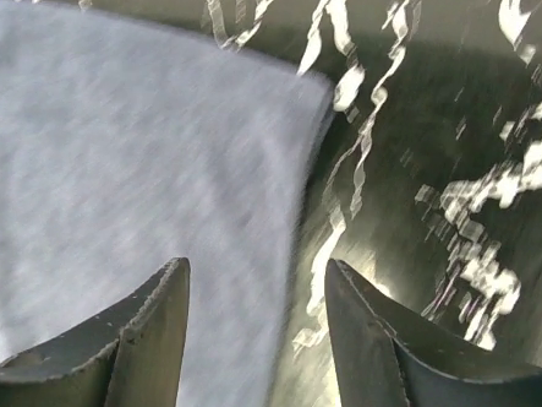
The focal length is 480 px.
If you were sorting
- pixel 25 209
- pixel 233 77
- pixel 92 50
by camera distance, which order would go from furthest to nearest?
1. pixel 25 209
2. pixel 92 50
3. pixel 233 77

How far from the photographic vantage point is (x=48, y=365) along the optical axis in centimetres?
6.8

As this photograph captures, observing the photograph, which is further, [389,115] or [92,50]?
[92,50]

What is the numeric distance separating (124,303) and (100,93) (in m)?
0.245

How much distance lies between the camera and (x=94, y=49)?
1.020 feet

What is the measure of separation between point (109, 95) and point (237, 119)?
92 millimetres

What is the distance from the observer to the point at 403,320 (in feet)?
0.309

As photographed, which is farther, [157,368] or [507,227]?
[507,227]

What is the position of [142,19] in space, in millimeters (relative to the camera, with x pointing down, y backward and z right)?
(-115, -298, -81)

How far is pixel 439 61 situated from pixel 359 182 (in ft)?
0.249

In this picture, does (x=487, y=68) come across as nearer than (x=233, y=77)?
Yes

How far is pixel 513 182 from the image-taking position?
249mm

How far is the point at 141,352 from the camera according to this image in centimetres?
8.8

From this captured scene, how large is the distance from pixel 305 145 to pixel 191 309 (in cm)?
13.1

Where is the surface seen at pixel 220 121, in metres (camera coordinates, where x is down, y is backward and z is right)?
(-0.049, -0.292, -0.031)

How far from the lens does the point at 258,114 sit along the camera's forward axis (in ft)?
0.933

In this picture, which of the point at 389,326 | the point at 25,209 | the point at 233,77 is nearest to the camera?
the point at 389,326

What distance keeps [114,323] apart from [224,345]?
9.01 inches

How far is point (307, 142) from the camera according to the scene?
10.94 inches

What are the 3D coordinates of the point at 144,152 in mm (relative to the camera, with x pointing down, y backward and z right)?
(-33, -309, -82)

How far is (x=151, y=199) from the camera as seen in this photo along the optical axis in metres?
0.313

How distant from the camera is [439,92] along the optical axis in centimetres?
25.4

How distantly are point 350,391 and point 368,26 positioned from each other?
0.681 feet
